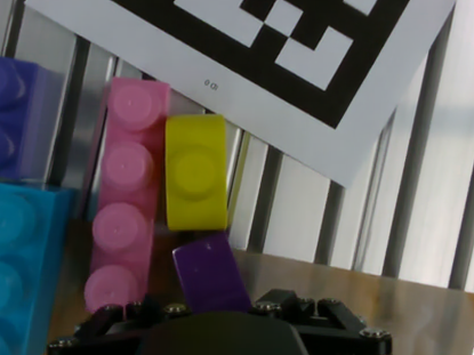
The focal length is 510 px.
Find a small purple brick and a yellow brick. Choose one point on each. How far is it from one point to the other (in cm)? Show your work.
Small purple brick: at (209, 273), depth ≈ 26.5 cm
Yellow brick: at (194, 170), depth ≈ 24.4 cm
Gap across the image ≈ 5.3 cm
Depth gap = 26.5 − 24.4 = 2.1 cm
Total distance = √(gap across the image² + depth gap²) = √(5.3² + 2.1²) = 5.7 cm
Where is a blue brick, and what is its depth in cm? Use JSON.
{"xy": [9, 272], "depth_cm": 23.8}
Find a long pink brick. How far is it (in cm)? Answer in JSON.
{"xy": [125, 193], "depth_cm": 26.5}
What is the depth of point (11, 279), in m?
0.238
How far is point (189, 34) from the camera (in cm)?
29.5
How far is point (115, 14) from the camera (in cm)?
29.4
